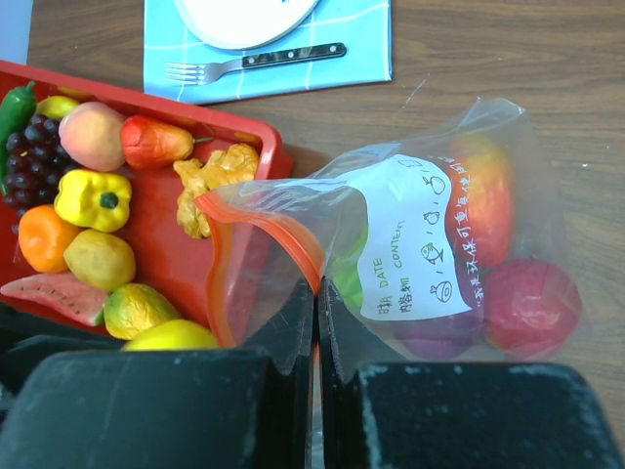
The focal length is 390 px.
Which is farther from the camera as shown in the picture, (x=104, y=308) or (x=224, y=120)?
(x=104, y=308)

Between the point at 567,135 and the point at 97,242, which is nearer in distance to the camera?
the point at 567,135

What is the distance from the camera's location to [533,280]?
11.23 inches

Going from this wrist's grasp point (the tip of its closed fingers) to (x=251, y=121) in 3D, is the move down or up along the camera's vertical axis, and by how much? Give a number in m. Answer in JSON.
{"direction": "up", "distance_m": 0.123}

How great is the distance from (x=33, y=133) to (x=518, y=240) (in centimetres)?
54.1

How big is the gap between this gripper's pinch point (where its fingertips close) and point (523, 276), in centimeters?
20.9

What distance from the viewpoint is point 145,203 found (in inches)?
18.88

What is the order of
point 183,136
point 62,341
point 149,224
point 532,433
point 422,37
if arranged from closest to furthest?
point 532,433, point 62,341, point 422,37, point 183,136, point 149,224

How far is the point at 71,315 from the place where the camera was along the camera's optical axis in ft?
1.414

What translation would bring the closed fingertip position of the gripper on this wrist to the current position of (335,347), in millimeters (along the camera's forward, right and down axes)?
(-67, 5, 5)

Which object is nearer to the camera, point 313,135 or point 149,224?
point 313,135

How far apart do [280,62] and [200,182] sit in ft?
0.509

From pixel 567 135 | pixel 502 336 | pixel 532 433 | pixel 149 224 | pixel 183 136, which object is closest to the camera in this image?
pixel 532 433

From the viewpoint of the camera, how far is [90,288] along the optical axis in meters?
0.460

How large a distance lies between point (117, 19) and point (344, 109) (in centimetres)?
34.8

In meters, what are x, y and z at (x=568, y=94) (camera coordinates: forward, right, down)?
(0.323, 0.212, -0.124)

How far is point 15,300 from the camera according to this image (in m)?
0.459

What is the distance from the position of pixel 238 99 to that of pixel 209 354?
443 mm

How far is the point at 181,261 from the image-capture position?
460 mm

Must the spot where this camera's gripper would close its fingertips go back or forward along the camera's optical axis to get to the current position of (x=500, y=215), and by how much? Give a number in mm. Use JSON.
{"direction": "forward", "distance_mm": 139}

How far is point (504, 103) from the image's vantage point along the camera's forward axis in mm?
340

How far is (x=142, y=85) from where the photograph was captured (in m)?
0.484

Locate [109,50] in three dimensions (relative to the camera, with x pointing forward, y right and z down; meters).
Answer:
(0.504, -0.280, -0.253)

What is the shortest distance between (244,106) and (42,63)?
355mm

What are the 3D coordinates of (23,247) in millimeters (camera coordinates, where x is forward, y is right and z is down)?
(470, -367, 9)

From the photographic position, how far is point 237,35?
0.421m

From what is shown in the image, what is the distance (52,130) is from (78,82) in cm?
8.9
